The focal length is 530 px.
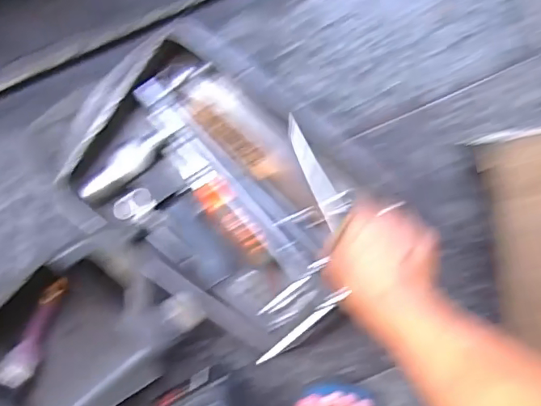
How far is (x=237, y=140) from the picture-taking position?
602mm

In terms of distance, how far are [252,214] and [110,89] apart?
20.8 centimetres

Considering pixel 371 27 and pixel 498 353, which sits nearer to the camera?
pixel 498 353

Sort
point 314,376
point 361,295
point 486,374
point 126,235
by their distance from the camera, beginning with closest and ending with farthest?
point 486,374, point 361,295, point 126,235, point 314,376

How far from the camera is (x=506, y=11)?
2.035 ft

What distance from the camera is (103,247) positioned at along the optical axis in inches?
21.92

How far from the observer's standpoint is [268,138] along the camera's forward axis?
23.99 inches

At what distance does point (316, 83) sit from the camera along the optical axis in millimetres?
618

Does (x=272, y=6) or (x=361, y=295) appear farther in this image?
(x=272, y=6)

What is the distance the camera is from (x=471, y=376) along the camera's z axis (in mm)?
337

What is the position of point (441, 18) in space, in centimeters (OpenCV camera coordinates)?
(20.0, -21.6, 61.6)

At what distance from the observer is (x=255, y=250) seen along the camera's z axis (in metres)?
0.60

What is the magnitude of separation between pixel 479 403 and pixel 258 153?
362 millimetres

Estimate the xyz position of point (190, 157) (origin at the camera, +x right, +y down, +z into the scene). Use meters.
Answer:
(-0.093, -0.053, 0.615)

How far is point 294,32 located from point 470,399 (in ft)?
1.45

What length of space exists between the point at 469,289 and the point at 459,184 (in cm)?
13.7

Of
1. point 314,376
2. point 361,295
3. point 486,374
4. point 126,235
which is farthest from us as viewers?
point 314,376

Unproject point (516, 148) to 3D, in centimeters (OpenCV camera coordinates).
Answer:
(25.5, -5.7, 54.6)

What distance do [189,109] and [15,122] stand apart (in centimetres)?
20.7

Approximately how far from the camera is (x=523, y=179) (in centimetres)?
54.5

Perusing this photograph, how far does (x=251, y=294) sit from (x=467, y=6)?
42.9cm

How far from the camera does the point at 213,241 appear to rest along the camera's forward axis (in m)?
0.61

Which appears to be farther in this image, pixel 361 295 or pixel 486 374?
pixel 361 295
